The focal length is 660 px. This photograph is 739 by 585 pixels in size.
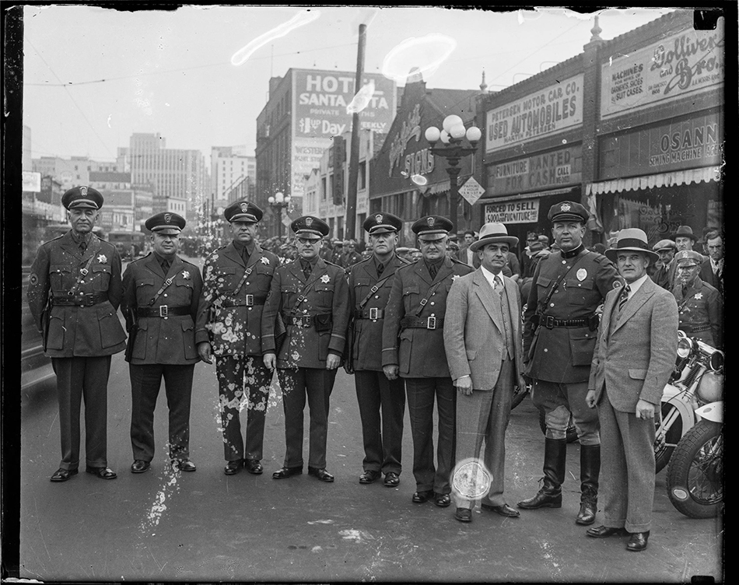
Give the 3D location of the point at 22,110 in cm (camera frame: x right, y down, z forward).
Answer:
(-214, -112, 407)

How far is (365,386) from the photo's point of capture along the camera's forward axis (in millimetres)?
5406

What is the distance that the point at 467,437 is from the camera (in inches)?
186

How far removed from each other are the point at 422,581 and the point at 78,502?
2461mm

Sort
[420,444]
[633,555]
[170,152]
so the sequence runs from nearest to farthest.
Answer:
1. [633,555]
2. [420,444]
3. [170,152]

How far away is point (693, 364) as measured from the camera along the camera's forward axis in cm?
488

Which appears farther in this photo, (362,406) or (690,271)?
(690,271)

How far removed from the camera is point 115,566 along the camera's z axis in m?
3.84

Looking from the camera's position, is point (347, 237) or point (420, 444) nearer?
point (420, 444)

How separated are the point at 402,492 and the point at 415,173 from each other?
45.5ft

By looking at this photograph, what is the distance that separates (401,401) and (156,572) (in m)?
2.24

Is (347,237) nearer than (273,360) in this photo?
No

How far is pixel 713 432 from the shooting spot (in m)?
4.43

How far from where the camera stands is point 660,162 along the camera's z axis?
10.1 m

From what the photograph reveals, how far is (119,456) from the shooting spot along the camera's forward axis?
5.57 metres

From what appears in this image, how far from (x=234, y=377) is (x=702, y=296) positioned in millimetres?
4310

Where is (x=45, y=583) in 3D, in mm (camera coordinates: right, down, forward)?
(-1853, 1666, 3785)

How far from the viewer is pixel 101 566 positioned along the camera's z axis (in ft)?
12.6

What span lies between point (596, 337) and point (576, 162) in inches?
314

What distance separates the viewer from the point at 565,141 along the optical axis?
12.0 m

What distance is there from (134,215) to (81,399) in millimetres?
2233

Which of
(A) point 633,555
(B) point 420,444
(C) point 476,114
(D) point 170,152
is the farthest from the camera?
(C) point 476,114

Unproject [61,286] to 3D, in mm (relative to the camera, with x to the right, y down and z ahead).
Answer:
(-2412, -46, 5176)
